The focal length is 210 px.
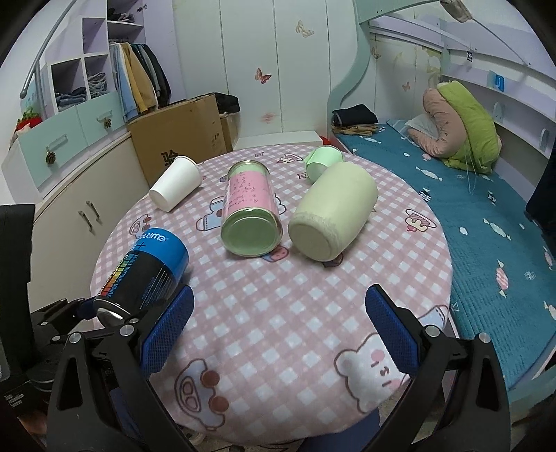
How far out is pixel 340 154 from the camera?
33.0 centimetres

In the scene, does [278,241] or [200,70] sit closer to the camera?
[278,241]

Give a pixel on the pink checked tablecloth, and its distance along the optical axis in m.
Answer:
[278, 292], 0.211 m

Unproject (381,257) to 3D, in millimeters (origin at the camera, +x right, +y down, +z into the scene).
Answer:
(121, 36, 228)

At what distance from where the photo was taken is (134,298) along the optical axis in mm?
139

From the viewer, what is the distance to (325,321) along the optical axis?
0.592 feet

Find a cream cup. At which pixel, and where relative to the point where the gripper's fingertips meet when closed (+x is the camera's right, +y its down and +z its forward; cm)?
(333,211), offset (5.1, -5.0, 6.9)

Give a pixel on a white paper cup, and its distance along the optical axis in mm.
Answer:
[175, 182], 335 mm

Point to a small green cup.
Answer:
[323, 161]

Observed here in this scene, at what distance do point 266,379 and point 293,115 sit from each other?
5.733ft

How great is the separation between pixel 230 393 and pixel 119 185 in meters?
1.103

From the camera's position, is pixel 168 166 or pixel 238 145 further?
pixel 238 145

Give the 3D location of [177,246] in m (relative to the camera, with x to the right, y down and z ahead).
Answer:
(-0.104, 0.021, 0.206)

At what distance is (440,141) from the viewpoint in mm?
983

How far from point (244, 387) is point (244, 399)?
0.011 meters

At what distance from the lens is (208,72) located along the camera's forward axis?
126.9cm

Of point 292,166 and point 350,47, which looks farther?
point 350,47

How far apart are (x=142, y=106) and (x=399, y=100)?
196.6 centimetres

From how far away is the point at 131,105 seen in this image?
34.99 inches

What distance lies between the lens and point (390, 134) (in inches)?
55.34

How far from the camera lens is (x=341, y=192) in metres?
0.211

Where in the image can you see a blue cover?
(469,209)
